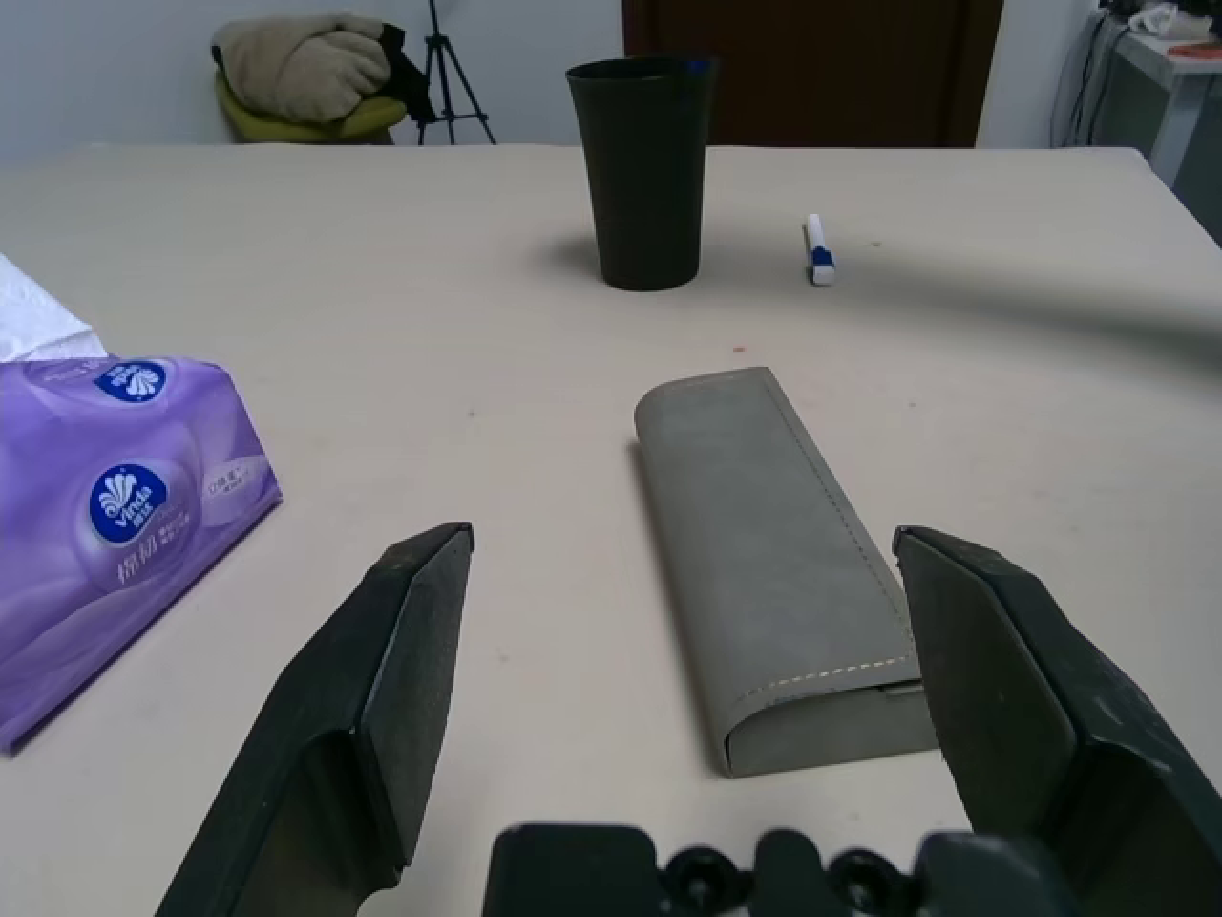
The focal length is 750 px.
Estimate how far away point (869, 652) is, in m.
0.178
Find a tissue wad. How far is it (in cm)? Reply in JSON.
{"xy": [138, 476], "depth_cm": 23.0}
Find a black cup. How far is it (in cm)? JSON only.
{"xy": [642, 106], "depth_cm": 37.1}
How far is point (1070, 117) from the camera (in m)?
1.827
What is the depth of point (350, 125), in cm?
153.7
